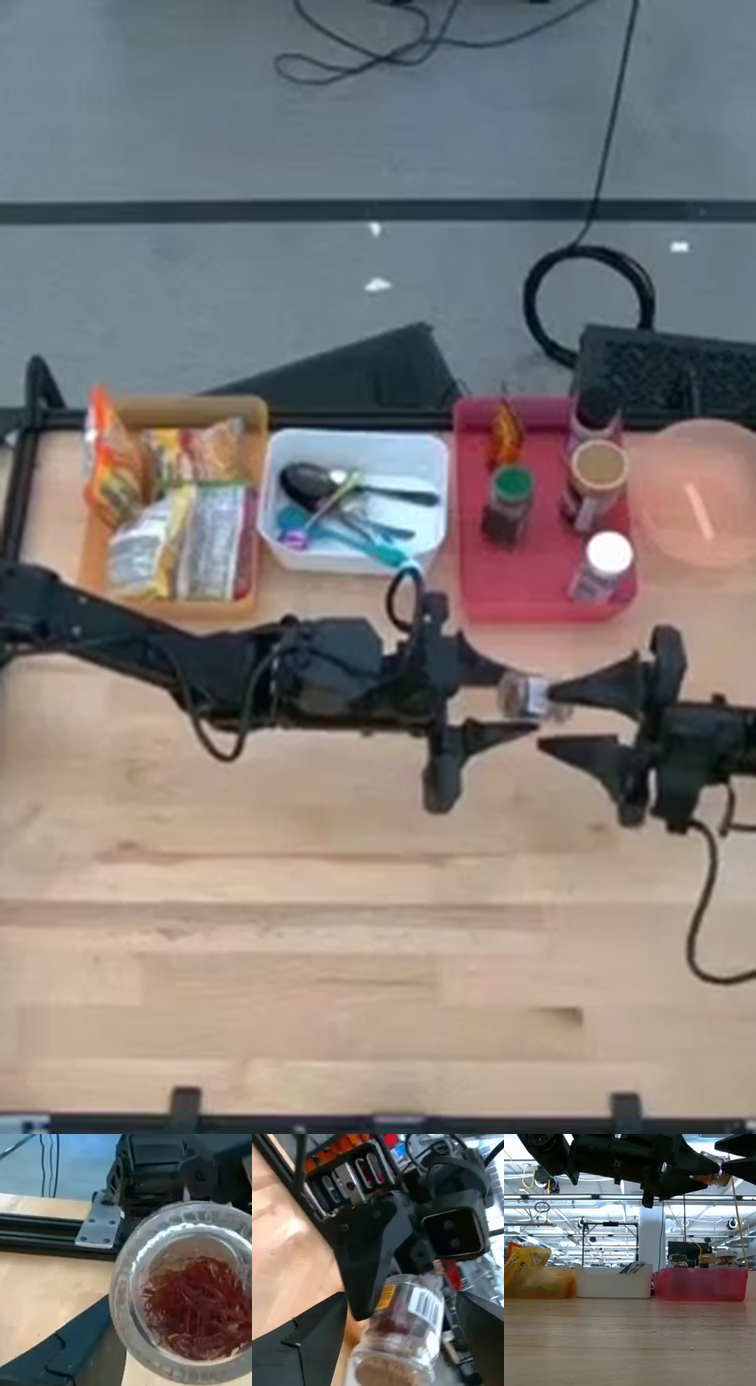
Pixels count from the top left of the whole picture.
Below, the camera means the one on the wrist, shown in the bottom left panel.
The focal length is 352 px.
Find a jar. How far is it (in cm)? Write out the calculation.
Pixel: (201, 1292)
Opposite edges: (188, 1383), (217, 1204)
Size in pixels = √((217 - 188)² + (1383 - 1204)²) = 181 px
Real size ≈ 3.8 cm
Depth = focal length · real size / size in pixels = 352 · 3.8 / 181 = 7.4 cm
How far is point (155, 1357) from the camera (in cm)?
7.3
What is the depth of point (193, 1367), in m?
0.073
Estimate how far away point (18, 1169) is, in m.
3.013
